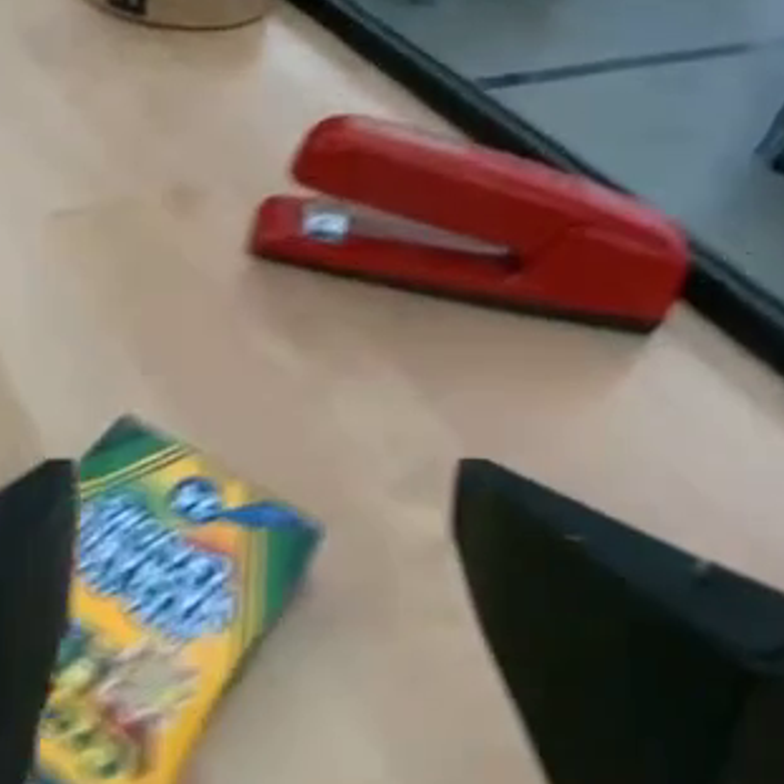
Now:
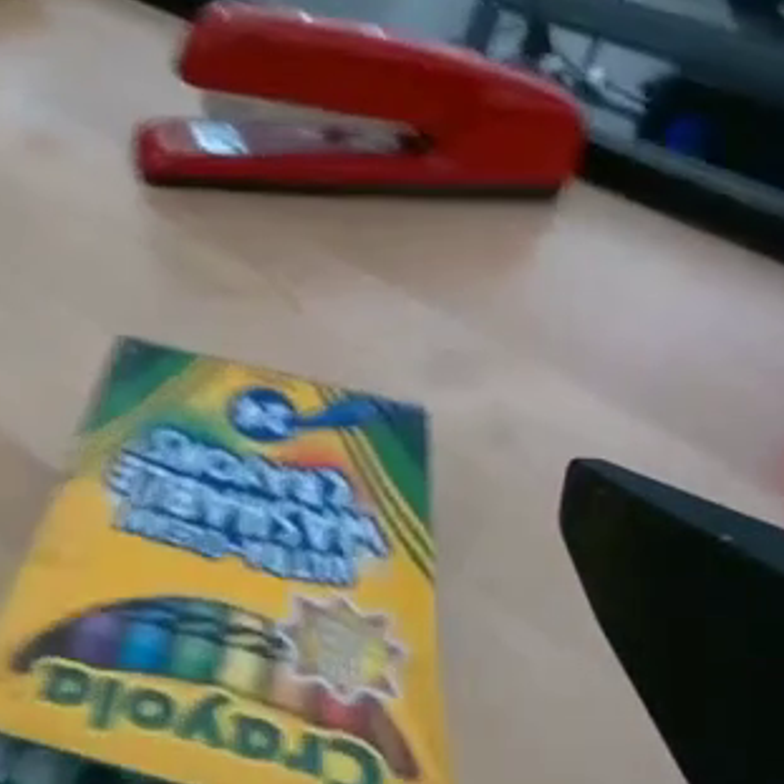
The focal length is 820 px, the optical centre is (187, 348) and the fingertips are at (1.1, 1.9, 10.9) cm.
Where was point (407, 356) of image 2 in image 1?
[392, 467]
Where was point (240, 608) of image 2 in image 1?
[103, 635]
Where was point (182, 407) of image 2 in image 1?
[142, 481]
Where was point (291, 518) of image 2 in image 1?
[173, 584]
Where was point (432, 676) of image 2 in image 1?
[198, 715]
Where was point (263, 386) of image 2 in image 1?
[207, 478]
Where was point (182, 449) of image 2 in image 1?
[128, 513]
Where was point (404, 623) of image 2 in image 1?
[207, 678]
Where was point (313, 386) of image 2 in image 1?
[247, 487]
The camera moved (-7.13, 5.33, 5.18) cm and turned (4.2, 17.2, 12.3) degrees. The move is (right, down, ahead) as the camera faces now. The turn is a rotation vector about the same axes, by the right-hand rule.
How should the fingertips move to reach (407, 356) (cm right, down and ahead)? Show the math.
In image 1: (392, 467)
Lens distortion: small
With the camera's turn undone = (392, 467) rotated by (-4.2, -17.2, -12.3) degrees = (171, 505)
Shift in x = 171 - 407 = -236 px
Pixels from centre = 171 - 187 = -16 px
Depth = (focal length × move right - pixels from centre × move ahead) / shift = (820 × (-7.13) - (-16) × 5.18) / (-236) = (-5846.6 - (-82.88)) / (-236) = -5763.72 / (-236) = 24.4 cm
Right of the camera = (x - centre x) × depth / focal length = (407 - 187) × 24.4 / 820 = 6.5 cm
Down from the camera = (y - centre y) × depth / focal length = (356 - 348) × 24.4 / 820 = 0.2 cm
Offset = (right, down, depth) - fingertips = (6.5, 0.2, 24.4) - (1.1, 1.9, 10.9) = (5.4, -1.7, 13.5) cm
Would closing now pinch that exact spot? no
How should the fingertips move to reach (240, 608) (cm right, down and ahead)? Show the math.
In image 1: (103, 635)
Lens distortion: small
With the camera's turn undone = (103, 635) rotated by (-4.2, -17.2, -12.3) degrees = (-87, 768)
Shift in x = -87 - 240 = -327 px
Pixels from centre = -87 - 187 = -274 px
Depth = (focal length × move right - pixels from centre × move ahead) / shift = (820 × (-7.13) - (-274) × 5.18) / (-327) = (-5846.6 - (-1419.32)) / (-327) = -4427.28 / (-327) = 13.5 cm
Right of the camera = (x - centre x) × depth / focal length = (240 - 187) × 13.5 / 820 = 0.9 cm
Down from the camera = (y - centre y) × depth / focal length = (608 - 348) × 13.5 / 820 = 4.3 cm
Offset = (right, down, depth) - fingertips = (0.9, 4.3, 13.5) - (1.1, 1.9, 10.9) = (-0.2, 2.4, 2.6) cm
Would closing now pinch that exact spot? no
